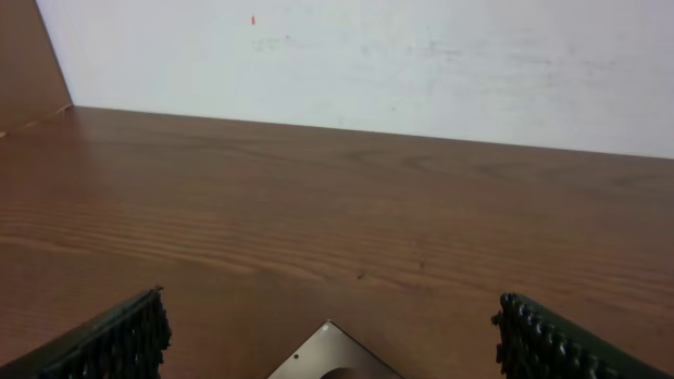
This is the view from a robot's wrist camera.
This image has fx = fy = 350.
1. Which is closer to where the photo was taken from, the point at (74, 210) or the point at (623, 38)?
The point at (74, 210).
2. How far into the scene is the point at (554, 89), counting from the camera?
About 0.549 metres.
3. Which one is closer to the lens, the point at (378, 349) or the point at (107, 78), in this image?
The point at (378, 349).
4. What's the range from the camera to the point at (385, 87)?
About 0.572 metres.
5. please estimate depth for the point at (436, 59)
About 0.542 metres.
